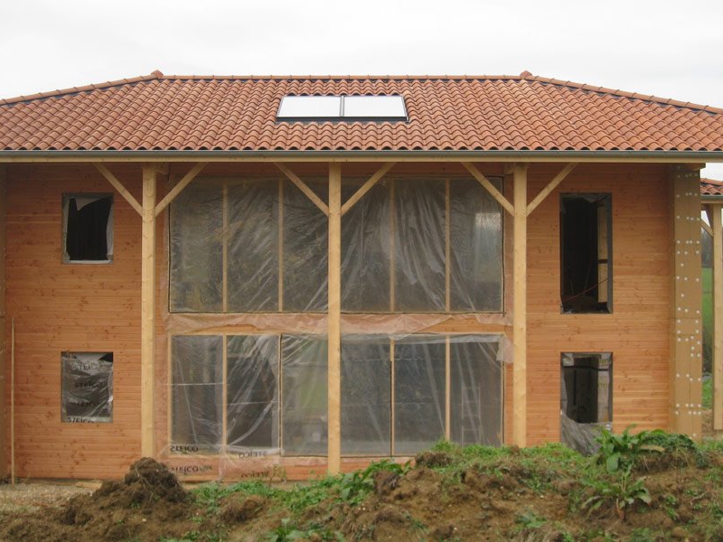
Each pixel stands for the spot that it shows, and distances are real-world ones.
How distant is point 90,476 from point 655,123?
10773 mm

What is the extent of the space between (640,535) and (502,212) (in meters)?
6.73

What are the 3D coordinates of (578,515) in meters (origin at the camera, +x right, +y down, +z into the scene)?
(1.94, 2.19, 6.53)

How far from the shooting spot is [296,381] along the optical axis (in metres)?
11.7

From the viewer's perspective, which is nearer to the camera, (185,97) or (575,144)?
(575,144)

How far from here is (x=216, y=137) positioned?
10.8 meters

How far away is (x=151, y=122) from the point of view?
11.5m

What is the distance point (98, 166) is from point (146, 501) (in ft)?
17.5

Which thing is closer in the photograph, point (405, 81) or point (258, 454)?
point (258, 454)

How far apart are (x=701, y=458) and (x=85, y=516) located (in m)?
6.18

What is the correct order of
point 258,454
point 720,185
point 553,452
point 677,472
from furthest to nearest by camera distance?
point 720,185 > point 258,454 > point 553,452 > point 677,472

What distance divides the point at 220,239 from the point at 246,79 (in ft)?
14.2

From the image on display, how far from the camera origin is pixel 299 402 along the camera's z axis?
38.5 ft

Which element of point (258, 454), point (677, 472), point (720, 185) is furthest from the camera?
point (720, 185)

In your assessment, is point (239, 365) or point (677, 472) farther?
point (239, 365)

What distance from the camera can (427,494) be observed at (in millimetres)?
6780

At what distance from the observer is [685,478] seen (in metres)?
6.92

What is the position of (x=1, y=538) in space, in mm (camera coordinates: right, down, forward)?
(-3578, 2663, 7083)

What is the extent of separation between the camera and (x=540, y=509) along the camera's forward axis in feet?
21.7

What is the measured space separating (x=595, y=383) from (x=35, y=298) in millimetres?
10314

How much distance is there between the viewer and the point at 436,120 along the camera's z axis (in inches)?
470

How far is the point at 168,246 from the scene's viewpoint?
38.6ft

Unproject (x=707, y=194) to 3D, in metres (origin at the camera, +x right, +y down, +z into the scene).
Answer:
(6.54, -1.45, 13.92)
